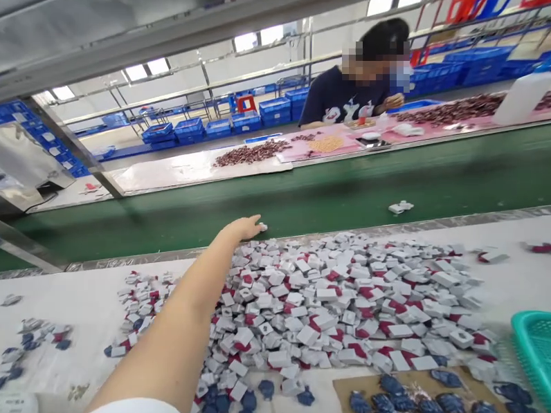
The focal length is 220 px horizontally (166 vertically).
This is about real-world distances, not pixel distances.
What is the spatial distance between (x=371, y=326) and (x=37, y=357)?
21.94 inches

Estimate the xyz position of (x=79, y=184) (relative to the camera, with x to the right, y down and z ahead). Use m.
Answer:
(-1.039, -0.165, 0.977)

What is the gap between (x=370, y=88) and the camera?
121.2 cm

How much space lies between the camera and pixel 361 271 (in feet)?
1.20

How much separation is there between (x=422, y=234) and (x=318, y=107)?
1017 millimetres

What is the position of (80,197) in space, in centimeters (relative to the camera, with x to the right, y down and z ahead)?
(-89.6, -6.5, 83.9)

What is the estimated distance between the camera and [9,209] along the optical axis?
2.347 ft

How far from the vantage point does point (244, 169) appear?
33.27 inches

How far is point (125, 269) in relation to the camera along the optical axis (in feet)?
1.41

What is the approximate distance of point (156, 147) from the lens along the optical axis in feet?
11.49

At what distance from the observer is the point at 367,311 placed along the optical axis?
0.32m

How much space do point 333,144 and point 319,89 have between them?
50.1cm

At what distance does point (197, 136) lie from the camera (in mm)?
3651

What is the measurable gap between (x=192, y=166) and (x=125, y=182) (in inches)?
12.79

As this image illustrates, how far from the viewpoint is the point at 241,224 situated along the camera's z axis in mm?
403

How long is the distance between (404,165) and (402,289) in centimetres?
57.5

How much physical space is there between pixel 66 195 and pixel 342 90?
147.9 cm

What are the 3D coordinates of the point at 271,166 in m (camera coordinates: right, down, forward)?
(-0.025, -0.193, 0.845)
